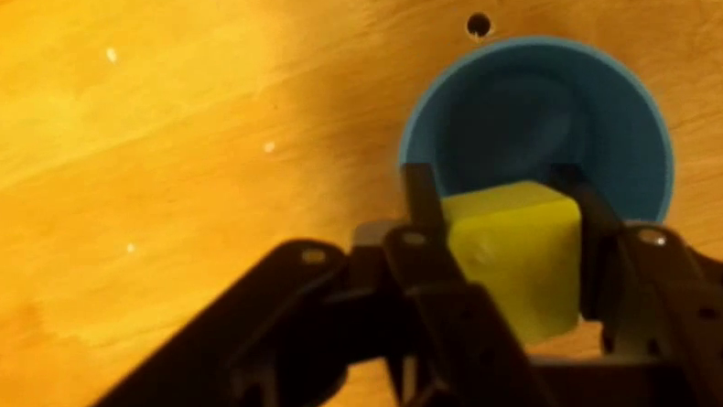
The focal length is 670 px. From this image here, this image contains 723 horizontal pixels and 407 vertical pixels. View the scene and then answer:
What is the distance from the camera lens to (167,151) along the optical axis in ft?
1.027

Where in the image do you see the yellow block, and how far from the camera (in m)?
(519, 265), 0.145 m

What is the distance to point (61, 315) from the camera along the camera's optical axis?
343 mm

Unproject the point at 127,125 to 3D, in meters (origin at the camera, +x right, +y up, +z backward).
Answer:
(-0.109, 0.037, -0.315)

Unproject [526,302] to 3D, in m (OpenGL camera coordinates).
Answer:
(0.036, -0.021, -0.147)

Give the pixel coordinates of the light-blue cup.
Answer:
(652, 128)

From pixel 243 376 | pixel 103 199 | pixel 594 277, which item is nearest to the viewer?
pixel 243 376

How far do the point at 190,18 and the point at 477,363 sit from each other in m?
0.251

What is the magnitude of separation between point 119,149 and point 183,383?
250 millimetres

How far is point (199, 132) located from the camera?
0.308 meters

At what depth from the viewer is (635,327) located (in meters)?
0.112

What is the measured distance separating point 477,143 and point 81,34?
18.8 centimetres

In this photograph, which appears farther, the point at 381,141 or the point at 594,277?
the point at 381,141

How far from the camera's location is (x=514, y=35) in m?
0.270

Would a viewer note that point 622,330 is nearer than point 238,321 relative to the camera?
No

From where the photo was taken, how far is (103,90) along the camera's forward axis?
1.028 ft

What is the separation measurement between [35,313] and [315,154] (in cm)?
16.9

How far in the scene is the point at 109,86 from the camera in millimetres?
313

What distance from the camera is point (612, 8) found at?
261 mm
